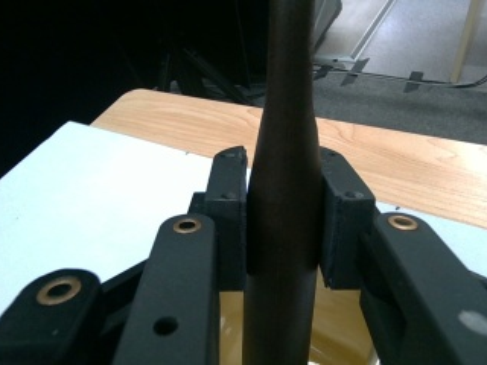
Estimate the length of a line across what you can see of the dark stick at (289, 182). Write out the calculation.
Physical size ≈ 1.8 cm
Opposite edges: (250, 181), (321, 183)
Apparent size = sqrt((321 - 250)^2 + (183 - 181)^2) = 71 px
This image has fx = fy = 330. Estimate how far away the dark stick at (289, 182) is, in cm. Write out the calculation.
Distance = focal length * physical size / apparent size = 330 * 1.8 / 71 = 8.4 cm
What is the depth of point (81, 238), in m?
0.289
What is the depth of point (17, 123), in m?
0.828
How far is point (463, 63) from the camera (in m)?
1.317
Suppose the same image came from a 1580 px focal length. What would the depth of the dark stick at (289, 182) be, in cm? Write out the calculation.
Distance = focal length * physical size / apparent size = 1580 * 1.8 / 71 = 40.1 cm
